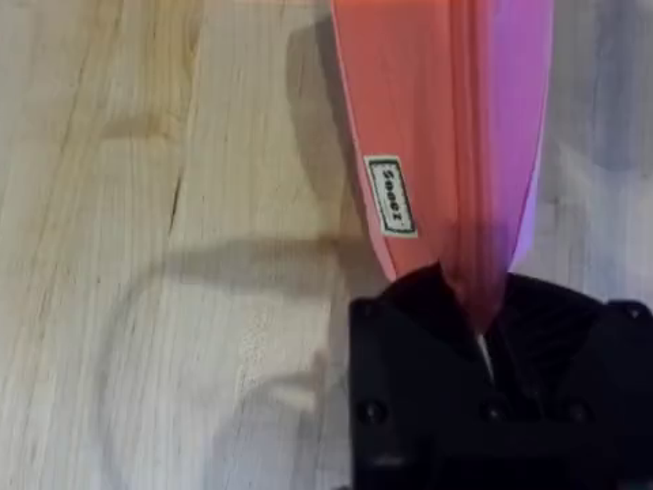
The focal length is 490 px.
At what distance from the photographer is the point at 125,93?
0.284 meters

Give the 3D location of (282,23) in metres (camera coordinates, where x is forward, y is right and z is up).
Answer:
(0.289, -0.025, 0.128)

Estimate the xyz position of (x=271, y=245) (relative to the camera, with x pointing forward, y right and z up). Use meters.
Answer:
(0.270, -0.030, 0.000)

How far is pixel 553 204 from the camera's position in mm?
272

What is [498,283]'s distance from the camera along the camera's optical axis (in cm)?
14.8

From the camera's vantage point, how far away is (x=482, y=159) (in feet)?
0.482

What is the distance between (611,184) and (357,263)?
151 millimetres

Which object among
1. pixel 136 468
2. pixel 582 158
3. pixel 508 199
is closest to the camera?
pixel 508 199

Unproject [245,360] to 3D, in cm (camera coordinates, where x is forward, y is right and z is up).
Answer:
(26.1, -4.2, -6.0)

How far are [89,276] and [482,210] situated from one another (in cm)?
21.2

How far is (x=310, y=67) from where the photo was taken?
285mm

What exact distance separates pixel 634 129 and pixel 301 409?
0.800ft

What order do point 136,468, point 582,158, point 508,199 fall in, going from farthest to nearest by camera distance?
point 582,158 → point 136,468 → point 508,199

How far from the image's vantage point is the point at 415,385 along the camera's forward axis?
0.111m

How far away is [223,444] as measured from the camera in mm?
255

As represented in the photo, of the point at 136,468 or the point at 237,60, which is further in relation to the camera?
the point at 237,60

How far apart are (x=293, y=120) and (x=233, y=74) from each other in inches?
1.72

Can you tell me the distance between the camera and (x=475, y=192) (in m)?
0.150

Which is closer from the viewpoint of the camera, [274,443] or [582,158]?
[274,443]

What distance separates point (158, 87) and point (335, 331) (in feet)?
0.551

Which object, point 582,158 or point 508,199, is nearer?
point 508,199

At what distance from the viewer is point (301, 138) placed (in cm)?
27.9

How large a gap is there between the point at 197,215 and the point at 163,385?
3.57 inches
